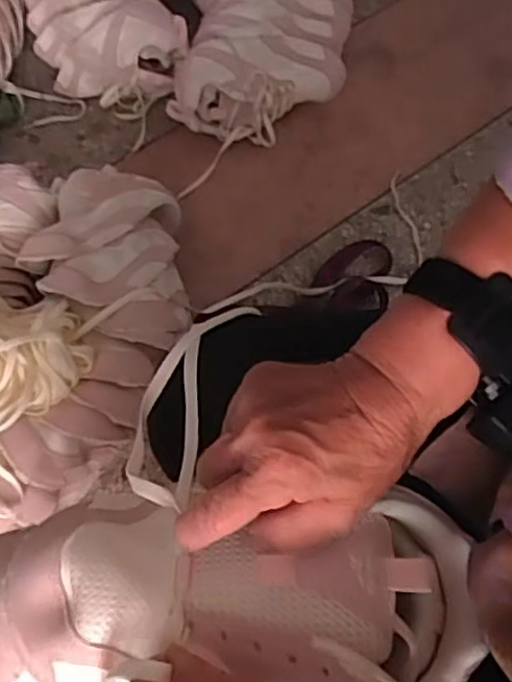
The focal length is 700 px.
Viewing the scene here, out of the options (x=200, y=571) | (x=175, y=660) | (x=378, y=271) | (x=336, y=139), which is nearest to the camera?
(x=175, y=660)

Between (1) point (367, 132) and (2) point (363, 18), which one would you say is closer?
(1) point (367, 132)

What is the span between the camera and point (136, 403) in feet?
2.365

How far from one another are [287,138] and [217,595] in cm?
88.0

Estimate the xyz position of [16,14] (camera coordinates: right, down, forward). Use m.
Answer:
(-0.392, -0.533, 1.173)

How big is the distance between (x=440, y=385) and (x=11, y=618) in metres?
0.236

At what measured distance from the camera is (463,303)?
307 millimetres

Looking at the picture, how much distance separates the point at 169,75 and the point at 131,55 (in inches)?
2.74

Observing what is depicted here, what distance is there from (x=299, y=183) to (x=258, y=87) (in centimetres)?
14.8

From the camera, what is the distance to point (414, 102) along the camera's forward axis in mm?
1111

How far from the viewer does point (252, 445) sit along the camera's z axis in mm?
304

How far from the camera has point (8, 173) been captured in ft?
2.886

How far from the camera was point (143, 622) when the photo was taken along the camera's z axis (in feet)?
1.093

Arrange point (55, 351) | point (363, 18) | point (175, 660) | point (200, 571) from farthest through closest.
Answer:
point (363, 18)
point (55, 351)
point (200, 571)
point (175, 660)

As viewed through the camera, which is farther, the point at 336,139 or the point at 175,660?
the point at 336,139

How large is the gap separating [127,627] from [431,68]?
105.3 cm

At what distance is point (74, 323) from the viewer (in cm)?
74.3

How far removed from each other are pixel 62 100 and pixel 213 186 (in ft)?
1.105

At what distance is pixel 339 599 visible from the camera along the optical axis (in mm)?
324

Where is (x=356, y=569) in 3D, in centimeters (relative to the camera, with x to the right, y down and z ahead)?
(4.8, 10.9, 32.9)

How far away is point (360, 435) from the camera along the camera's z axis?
0.307m

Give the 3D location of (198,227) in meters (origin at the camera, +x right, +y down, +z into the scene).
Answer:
(-0.081, -0.159, 0.997)

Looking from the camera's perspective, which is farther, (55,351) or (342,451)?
(55,351)
